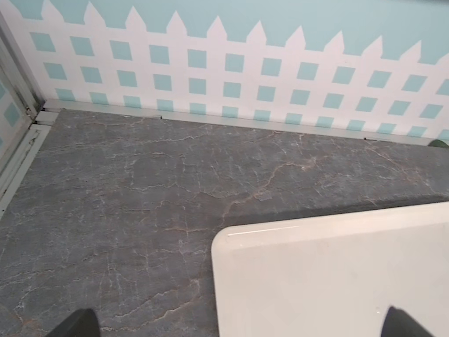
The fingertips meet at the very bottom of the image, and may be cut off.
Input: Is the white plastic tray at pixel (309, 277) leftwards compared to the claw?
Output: No.
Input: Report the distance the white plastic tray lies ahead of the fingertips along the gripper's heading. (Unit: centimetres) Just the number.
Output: 20.6
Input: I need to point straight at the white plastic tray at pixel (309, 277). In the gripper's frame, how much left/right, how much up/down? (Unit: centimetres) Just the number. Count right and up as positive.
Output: [9.2, -20.0]
